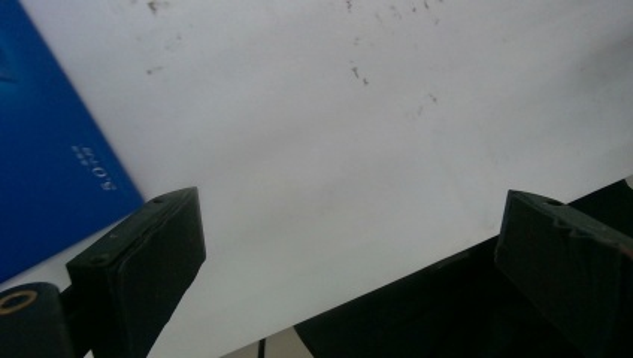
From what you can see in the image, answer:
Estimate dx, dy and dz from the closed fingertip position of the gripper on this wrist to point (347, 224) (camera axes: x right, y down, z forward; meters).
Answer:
(0.014, 0.028, 0.140)

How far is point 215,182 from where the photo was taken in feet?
0.792

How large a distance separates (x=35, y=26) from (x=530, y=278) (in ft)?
0.991

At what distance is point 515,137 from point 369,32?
0.454 feet

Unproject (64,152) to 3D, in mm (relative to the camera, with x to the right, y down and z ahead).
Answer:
(-147, -15, 187)

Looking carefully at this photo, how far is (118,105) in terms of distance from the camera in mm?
227

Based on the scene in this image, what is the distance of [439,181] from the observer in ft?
0.821

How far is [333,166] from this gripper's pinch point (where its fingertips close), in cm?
13.1

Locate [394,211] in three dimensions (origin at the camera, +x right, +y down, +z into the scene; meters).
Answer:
(0.061, 0.025, 0.253)

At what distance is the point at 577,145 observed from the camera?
0.829ft

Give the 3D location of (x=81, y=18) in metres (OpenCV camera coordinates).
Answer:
(-0.157, -0.108, 0.215)

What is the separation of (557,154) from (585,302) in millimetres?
236

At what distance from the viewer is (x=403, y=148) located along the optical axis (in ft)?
0.799

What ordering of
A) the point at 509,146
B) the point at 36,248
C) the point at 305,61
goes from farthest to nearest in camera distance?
1. the point at 509,146
2. the point at 305,61
3. the point at 36,248

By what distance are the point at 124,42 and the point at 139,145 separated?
0.070m

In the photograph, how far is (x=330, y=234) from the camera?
254 mm

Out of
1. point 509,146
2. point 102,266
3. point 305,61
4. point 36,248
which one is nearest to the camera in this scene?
point 102,266

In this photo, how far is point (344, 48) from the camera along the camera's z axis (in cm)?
22.8

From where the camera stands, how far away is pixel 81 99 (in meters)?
0.223

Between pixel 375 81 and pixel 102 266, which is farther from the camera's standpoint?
pixel 375 81

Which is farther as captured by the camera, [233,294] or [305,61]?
[233,294]

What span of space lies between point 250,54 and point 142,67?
0.075 metres

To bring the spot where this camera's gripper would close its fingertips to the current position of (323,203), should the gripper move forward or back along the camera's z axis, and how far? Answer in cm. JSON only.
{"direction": "forward", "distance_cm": 13.5}

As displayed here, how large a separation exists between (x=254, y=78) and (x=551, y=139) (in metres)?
0.232

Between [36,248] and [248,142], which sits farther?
[248,142]

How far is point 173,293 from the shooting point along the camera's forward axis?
7.9 centimetres

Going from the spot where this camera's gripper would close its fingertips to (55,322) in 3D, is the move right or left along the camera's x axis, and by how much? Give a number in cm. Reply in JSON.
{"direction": "left", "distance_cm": 5.1}
